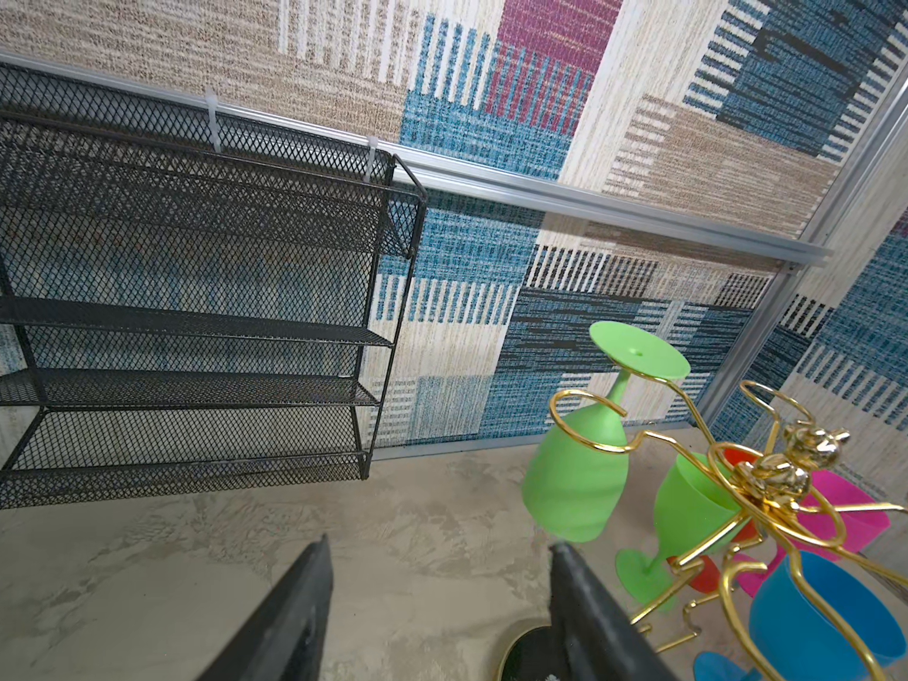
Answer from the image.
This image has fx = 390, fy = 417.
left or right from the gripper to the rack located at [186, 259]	Left
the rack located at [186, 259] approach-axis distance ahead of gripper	0.344 m
